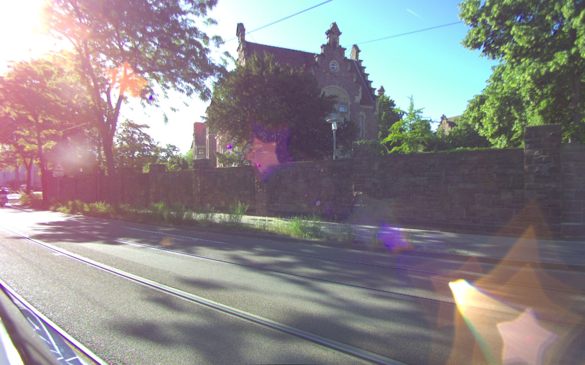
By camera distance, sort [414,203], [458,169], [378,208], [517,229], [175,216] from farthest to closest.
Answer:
[175,216], [378,208], [414,203], [458,169], [517,229]

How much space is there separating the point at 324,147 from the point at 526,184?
50.7 ft

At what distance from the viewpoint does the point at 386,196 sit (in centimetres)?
1002

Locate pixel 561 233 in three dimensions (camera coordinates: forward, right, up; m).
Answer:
(7.26, 6.54, -1.20)

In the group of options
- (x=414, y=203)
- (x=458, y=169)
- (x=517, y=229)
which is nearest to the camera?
(x=517, y=229)

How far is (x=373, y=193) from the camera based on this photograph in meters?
10.2

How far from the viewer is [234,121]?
21.7 metres

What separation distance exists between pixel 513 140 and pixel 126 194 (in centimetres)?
2425

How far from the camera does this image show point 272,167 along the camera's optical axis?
13.1 m

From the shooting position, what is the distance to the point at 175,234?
33.2 feet

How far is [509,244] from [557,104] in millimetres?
12210

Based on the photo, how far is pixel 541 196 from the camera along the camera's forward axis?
24.6ft

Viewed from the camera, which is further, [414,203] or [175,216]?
[175,216]

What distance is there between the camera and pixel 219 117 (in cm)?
1861

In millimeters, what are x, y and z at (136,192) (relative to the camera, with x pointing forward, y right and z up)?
(20869, -10390, -730)

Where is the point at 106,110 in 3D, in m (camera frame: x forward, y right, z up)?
(14.80, -8.86, 3.36)

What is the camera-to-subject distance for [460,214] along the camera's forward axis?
866 centimetres

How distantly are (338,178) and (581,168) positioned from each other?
21.1 feet

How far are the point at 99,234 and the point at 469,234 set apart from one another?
37.8ft

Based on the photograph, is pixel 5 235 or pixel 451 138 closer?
pixel 5 235

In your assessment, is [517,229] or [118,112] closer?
[517,229]

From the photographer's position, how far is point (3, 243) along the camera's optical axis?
27.8ft

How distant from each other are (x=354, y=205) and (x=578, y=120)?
12.0m
